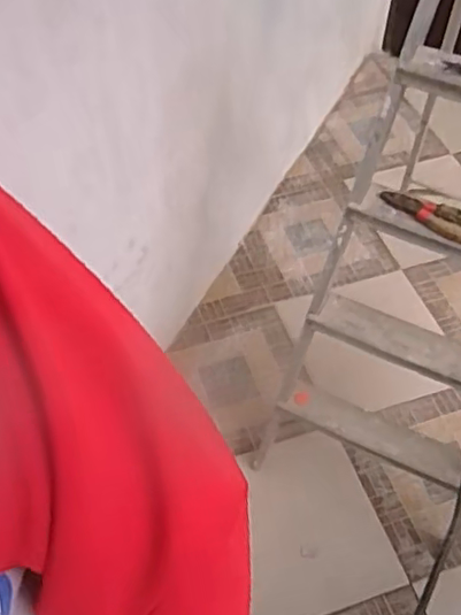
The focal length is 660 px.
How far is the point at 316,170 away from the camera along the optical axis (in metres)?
2.346

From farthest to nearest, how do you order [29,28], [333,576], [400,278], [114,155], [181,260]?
[400,278]
[181,260]
[333,576]
[114,155]
[29,28]

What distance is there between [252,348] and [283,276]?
300 millimetres

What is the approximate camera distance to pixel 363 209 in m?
1.193

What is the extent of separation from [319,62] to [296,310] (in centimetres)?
106.6

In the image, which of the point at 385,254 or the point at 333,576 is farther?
the point at 385,254

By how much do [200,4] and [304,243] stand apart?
0.994 meters

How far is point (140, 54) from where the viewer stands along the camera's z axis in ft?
3.773

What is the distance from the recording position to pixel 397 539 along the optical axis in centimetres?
149.1

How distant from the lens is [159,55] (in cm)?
119.8

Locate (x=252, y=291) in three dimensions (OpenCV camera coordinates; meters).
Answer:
(0.067, -0.045, 2.017)

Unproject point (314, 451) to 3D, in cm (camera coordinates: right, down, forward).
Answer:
(19.2, 32.9, 149.5)

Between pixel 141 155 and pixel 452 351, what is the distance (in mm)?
705

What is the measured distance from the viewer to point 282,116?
232.0 cm

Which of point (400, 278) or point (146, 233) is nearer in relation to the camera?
point (146, 233)

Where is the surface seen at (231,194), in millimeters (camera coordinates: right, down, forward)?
(4, -348, 2101)

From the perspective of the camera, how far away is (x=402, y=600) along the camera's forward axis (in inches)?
54.54

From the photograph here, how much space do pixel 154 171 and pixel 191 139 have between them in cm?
12.3

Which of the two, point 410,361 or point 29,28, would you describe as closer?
point 29,28

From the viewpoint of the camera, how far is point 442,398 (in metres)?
1.737

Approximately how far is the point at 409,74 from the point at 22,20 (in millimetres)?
568

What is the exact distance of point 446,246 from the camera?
3.765 ft

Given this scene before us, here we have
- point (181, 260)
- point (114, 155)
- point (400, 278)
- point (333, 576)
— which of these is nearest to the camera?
point (114, 155)
